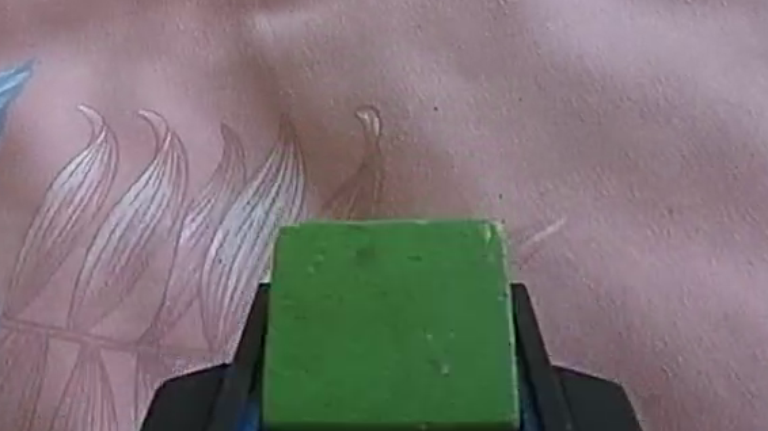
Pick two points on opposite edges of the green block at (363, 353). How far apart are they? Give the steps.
Physical size ~ 2.9 cm
Endpoints: (265, 353), (513, 353)
Size in pixels = 513 - 265 = 248 px
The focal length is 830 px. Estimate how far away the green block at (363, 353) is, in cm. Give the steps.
Distance from the camera = focal length * physical size / size in pixels = 830 * 2.9 / 248 = 9.7 cm
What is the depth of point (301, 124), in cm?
21.3
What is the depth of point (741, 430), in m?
0.142
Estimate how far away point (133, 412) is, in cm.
17.5
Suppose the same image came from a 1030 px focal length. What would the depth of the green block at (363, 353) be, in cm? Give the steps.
Distance from the camera = focal length * physical size / size in pixels = 1030 * 2.9 / 248 = 12.0 cm
